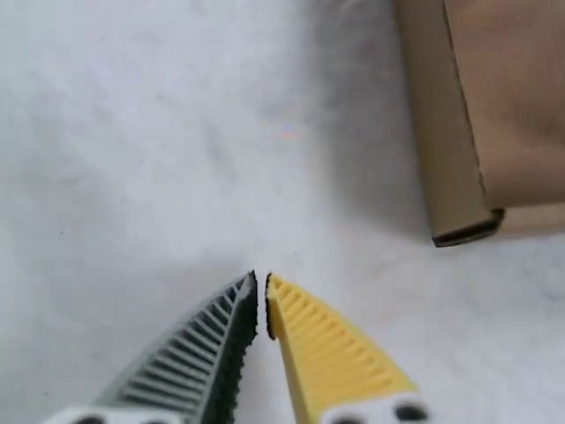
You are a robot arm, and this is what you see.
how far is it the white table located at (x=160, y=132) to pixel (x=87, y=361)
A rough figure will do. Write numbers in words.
Four inches.

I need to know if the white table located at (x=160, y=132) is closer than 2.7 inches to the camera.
No.

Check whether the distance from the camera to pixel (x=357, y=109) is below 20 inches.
Yes.

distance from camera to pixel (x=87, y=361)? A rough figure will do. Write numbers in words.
Six inches.

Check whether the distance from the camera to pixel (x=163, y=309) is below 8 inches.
Yes.

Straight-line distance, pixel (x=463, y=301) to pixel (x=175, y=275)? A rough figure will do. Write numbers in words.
Four inches.

